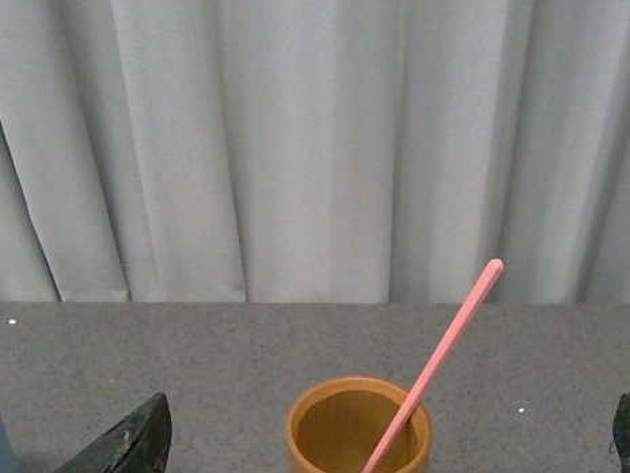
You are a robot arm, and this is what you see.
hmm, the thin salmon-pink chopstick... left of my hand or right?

Right.

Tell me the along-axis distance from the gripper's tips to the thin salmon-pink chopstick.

~17 cm.

